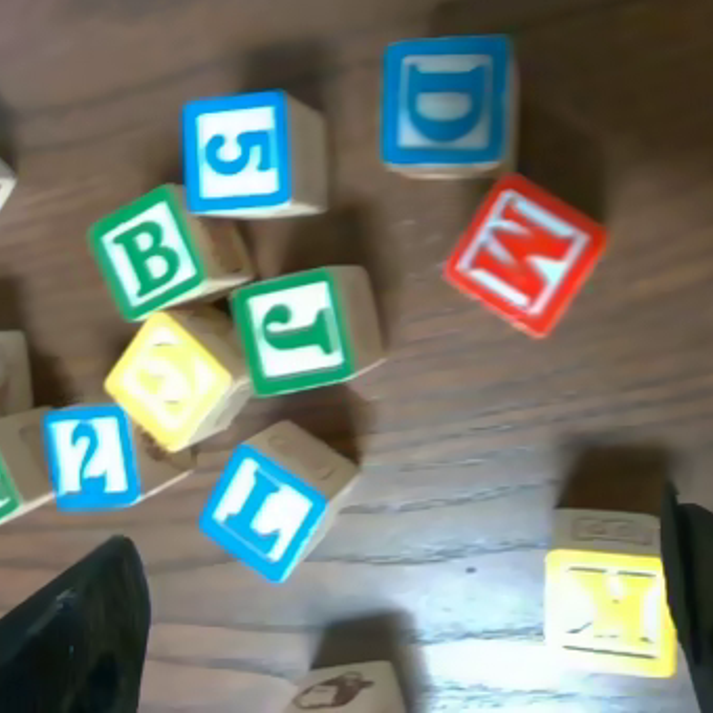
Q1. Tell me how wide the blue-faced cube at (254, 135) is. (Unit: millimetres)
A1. 40 millimetres

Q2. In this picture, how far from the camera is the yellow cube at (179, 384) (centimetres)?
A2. 19 centimetres

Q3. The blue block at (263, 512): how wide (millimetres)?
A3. 29 millimetres

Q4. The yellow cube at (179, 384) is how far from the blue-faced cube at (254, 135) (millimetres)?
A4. 72 millimetres

